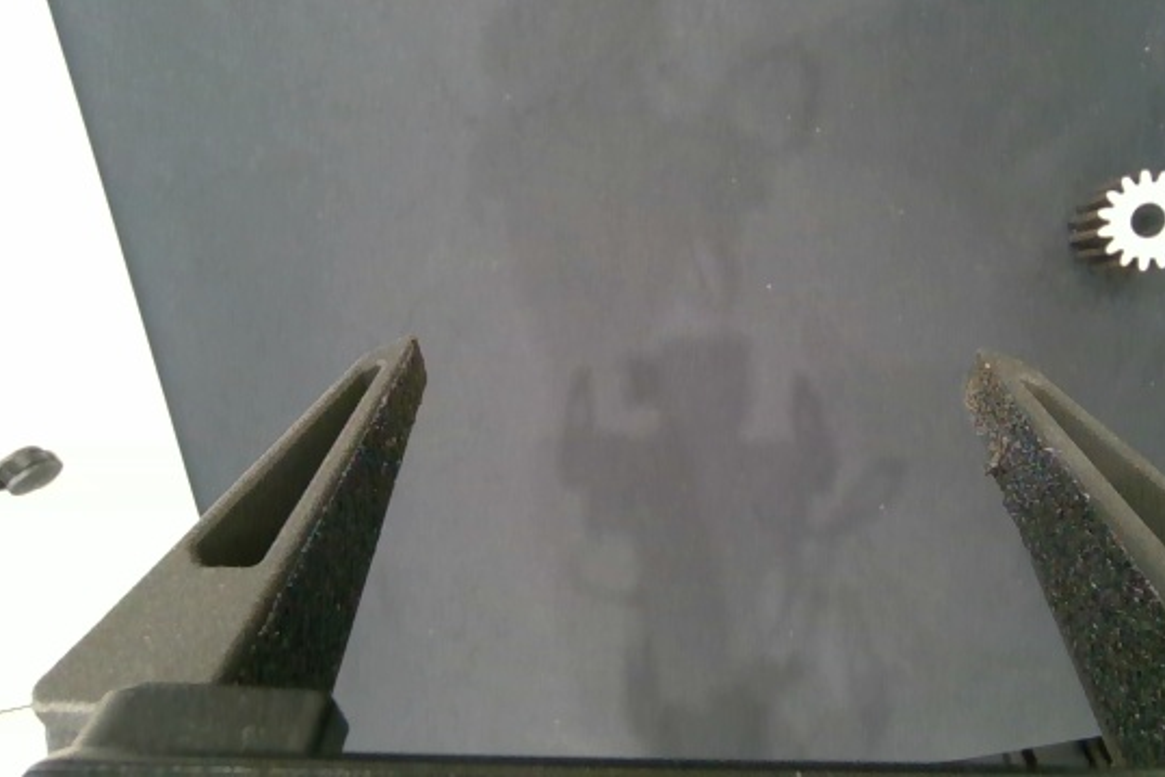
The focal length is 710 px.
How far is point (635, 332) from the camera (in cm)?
34.8
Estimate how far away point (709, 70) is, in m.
0.333
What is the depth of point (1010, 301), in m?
0.334
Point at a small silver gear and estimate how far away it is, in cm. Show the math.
Pixel: (1135, 226)
Opposite edges: (1128, 265), (1146, 169)
Size in pixels = √((1146 - 1128)² + (265 - 169)²) = 98 px
Actual size ≈ 4.2 cm
Depth = focal length × actual size / size in pixels = 710 × 4.2 / 98 = 30.4 cm
